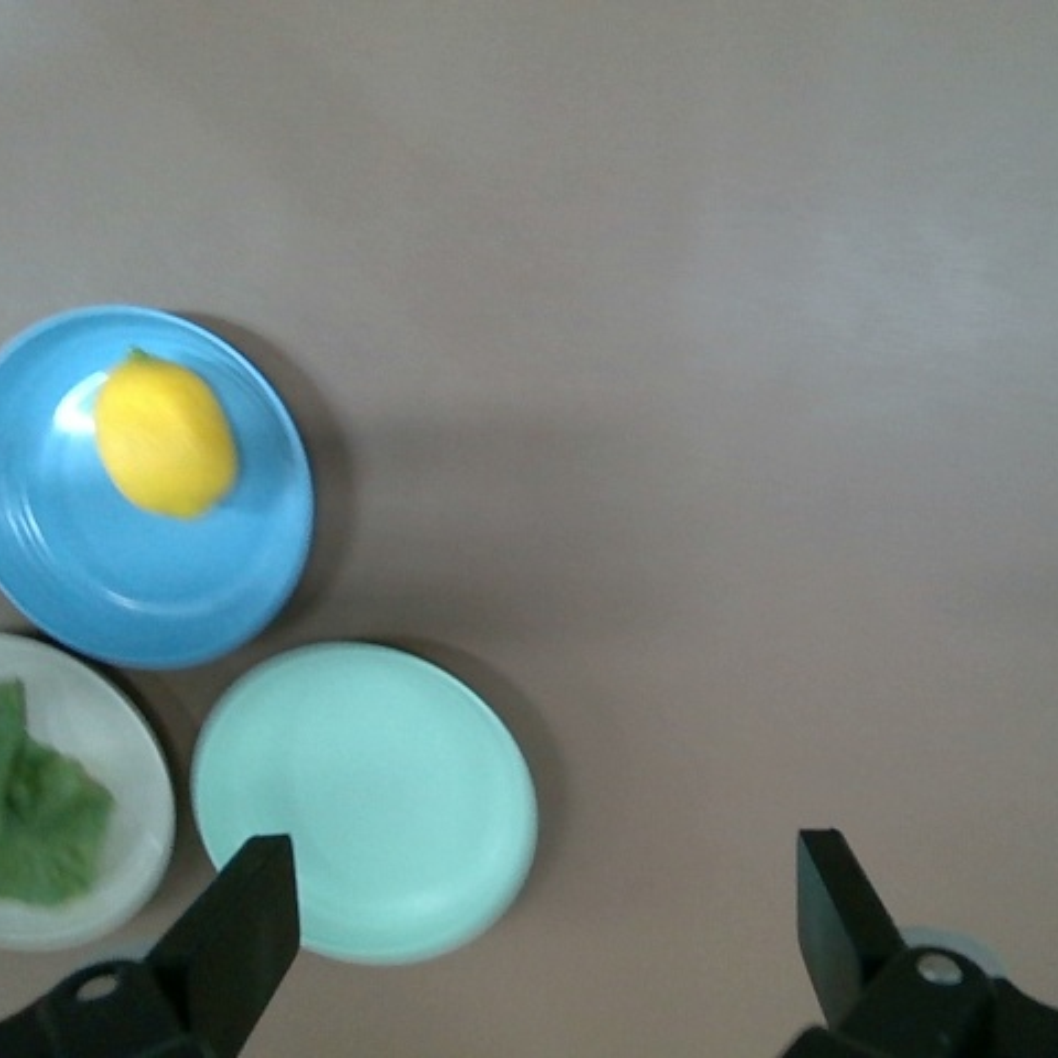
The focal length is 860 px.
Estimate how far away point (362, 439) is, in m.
0.472
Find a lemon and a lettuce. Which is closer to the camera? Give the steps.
Lemon: at (166, 435), depth ≈ 42.5 cm
Lettuce: at (25, 805), depth ≈ 50.1 cm
Compare the depths: 42.5 < 50.1
Closer to the camera: lemon
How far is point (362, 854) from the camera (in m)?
0.515
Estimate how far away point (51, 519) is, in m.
0.481
